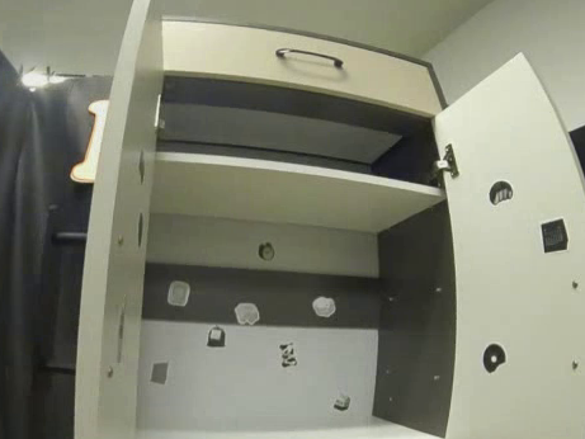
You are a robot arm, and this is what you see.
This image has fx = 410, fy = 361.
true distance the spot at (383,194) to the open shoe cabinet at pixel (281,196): 167 mm
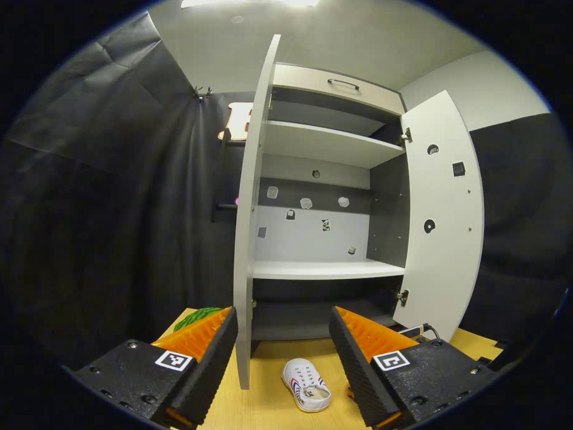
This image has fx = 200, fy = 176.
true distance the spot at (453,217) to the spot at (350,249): 470 mm
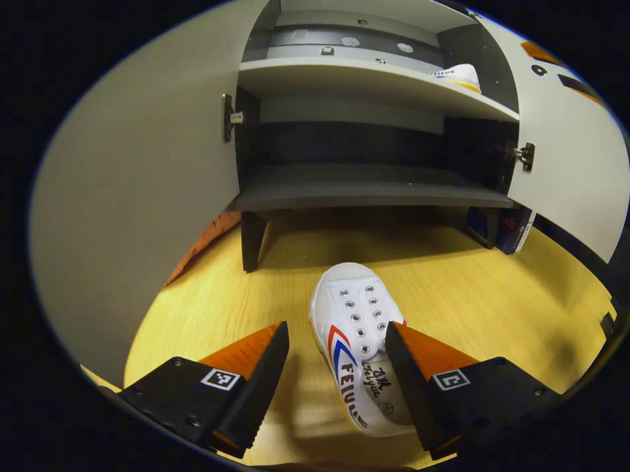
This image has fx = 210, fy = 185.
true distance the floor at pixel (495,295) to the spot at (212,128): 412 mm
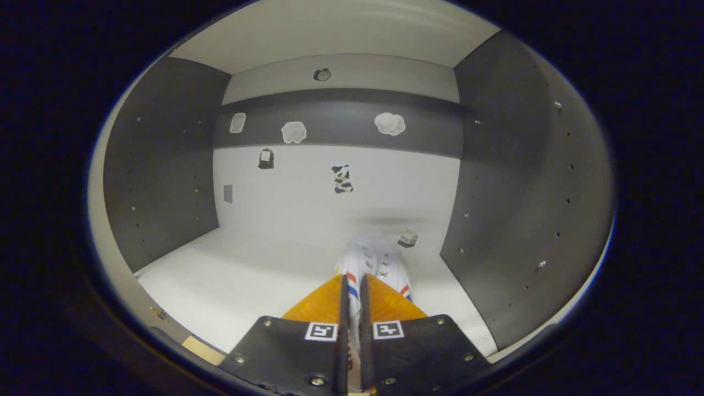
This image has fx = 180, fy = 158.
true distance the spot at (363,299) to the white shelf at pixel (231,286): 194 mm
